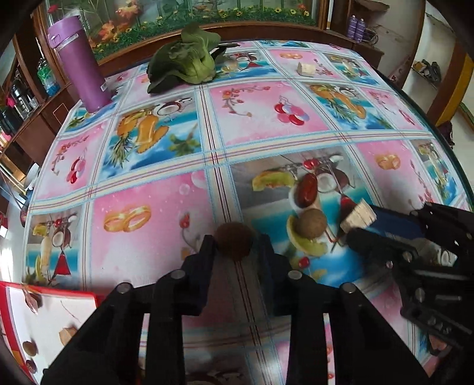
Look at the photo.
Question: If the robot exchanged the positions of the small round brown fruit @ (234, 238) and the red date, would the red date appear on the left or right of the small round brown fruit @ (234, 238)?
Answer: left

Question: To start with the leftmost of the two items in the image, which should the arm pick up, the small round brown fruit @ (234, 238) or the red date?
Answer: the small round brown fruit

